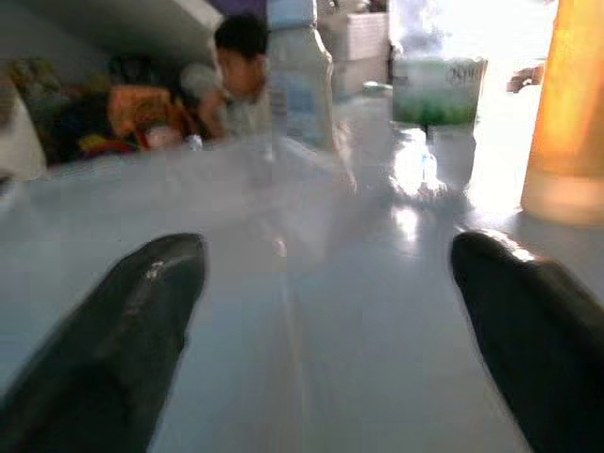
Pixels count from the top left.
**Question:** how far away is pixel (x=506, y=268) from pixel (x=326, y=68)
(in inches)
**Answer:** roughly 10.3 in

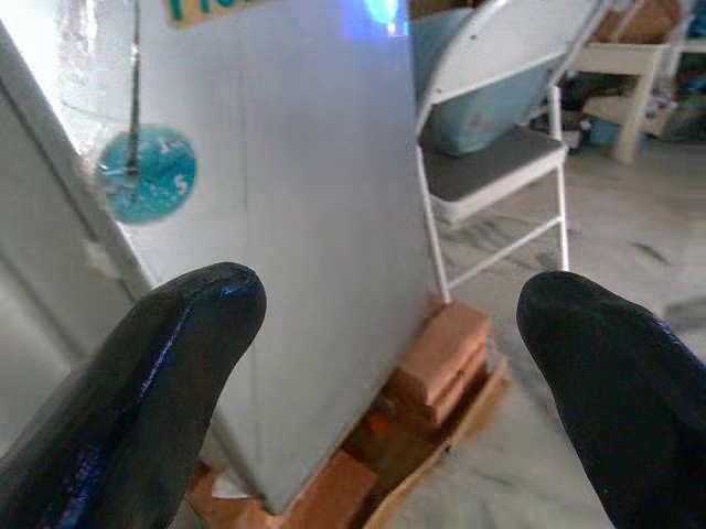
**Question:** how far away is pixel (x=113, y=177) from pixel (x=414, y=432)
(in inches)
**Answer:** roughly 29.1 in

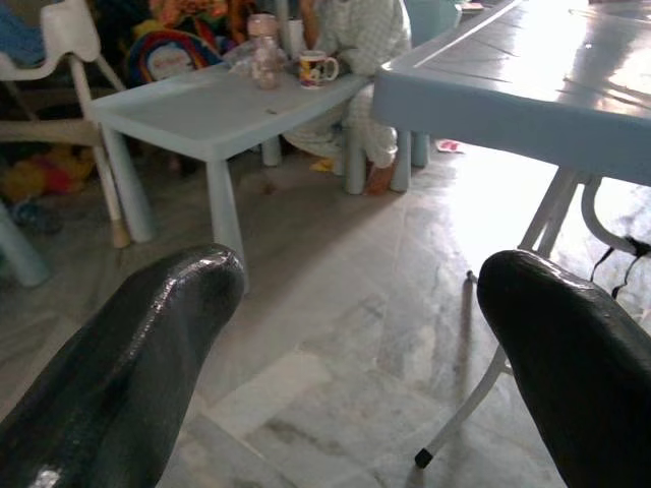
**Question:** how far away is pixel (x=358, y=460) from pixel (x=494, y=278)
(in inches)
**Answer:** roughly 32.8 in

